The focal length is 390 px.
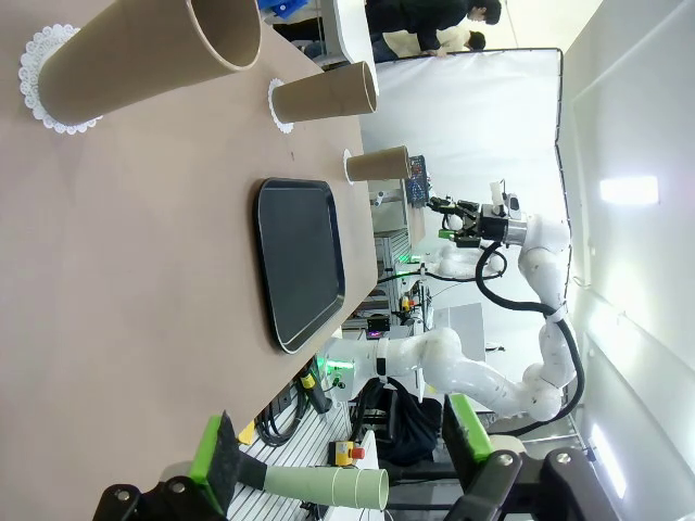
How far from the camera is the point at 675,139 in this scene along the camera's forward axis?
1.715m

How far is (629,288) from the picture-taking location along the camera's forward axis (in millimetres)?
2594

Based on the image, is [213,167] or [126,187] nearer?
[126,187]

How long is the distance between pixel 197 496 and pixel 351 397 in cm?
110.7

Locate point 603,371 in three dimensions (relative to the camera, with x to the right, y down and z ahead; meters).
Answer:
(2.436, 1.005, 3.089)

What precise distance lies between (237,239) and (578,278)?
4312 mm

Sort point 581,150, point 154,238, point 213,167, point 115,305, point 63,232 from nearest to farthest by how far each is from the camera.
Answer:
point 63,232
point 115,305
point 154,238
point 213,167
point 581,150

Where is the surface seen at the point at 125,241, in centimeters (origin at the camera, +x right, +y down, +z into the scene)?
(-18.9, -2.1, 30.0)

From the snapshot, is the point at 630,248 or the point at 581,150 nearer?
the point at 630,248

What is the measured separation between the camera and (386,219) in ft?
9.478

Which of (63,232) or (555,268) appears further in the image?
(555,268)

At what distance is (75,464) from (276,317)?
36.2 cm

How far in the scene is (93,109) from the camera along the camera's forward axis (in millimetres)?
217

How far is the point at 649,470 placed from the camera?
1982mm

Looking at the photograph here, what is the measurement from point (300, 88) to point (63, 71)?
44.5cm

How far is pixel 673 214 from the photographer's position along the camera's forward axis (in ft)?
6.149

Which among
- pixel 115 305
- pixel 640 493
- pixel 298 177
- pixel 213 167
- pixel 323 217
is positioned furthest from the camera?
pixel 640 493

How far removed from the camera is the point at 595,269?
3301mm

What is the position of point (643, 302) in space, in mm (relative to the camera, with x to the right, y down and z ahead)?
(2236, 274, 2362)

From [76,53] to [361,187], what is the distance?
95.6 centimetres

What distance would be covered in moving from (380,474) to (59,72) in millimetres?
772

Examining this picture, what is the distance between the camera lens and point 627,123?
2.323 m

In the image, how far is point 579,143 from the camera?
3368 millimetres
